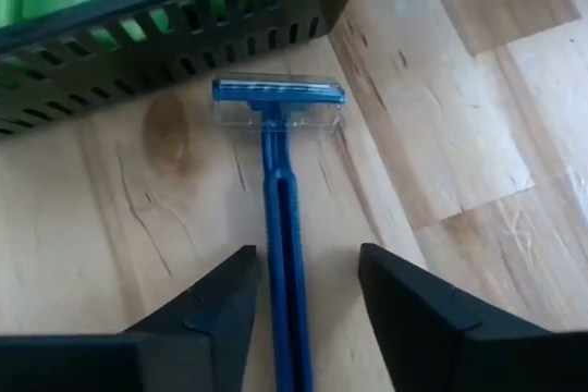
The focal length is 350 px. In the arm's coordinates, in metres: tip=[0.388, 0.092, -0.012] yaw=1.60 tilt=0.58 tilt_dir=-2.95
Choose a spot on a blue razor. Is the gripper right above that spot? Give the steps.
Blue razor: pixel (279, 196)
Spot straight below the gripper: (314, 257)
Offset right in the picture ~ -0.010 m
Offset up in the picture ~ 0.018 m
Picture right, in the arm's axes = (cos(yaw), sin(yaw)) = (cos(1.60), sin(1.60)) = (-0.029, 1.000)
Picture up, in the arm's axes = (-sin(yaw), cos(yaw)) = (-1.000, -0.029)
Move = offset right * picture right + offset up * picture up = -0.010 * (-0.029, 1.000) + 0.018 * (-1.000, -0.029) = (-0.018, -0.011) m
New position = tip + move = (0.388, 0.092) + (-0.018, -0.011) = (0.370, 0.081) m
Length of the move = sqrt((-0.018)**2 + (-0.011)**2) = 0.021 m
Lined up (within 0.02 m)? 0.021 >= 0.02, so no
